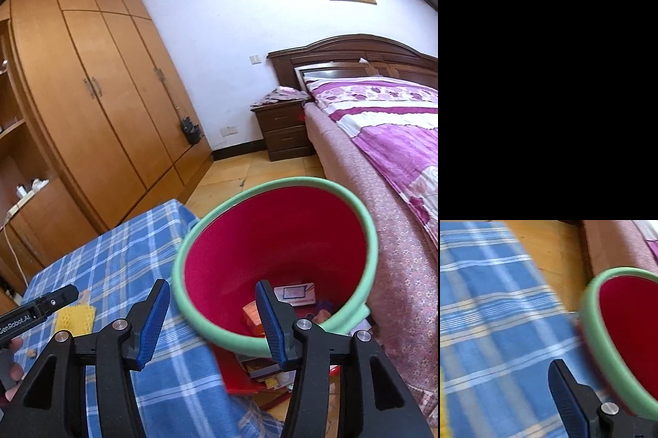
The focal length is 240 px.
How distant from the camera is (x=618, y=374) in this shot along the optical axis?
0.754 feet

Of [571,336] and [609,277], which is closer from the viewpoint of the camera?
[571,336]

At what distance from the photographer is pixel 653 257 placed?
0.800 metres

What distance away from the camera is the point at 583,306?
0.284 meters

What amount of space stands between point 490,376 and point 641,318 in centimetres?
32.0

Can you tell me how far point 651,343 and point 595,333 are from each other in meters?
0.244

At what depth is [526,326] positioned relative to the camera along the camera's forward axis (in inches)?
10.14

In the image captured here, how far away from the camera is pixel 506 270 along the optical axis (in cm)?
30.7

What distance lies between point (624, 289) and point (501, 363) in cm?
25.4

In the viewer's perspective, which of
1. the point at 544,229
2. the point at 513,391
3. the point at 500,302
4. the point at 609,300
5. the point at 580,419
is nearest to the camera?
the point at 580,419

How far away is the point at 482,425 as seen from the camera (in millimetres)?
178

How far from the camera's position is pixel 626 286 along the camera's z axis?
1.238ft

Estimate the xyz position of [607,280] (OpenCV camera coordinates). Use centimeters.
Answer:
(8.8, -6.7, 33.7)

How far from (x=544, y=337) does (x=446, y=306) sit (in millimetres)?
111

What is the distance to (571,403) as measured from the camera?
3.62 inches

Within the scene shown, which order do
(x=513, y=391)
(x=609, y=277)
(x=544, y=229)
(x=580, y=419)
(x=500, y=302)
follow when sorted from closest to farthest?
(x=580, y=419) → (x=513, y=391) → (x=500, y=302) → (x=609, y=277) → (x=544, y=229)

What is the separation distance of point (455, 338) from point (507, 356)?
54 mm

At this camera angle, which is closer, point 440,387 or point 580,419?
point 580,419

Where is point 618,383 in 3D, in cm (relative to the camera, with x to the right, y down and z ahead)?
(7.1, 5.5, 22.9)

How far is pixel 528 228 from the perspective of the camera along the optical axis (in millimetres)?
1549

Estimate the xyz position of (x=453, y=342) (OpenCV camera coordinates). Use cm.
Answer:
(-8.9, 1.4, 21.3)

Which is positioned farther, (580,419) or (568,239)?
(568,239)

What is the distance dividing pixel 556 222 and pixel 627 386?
1780 millimetres
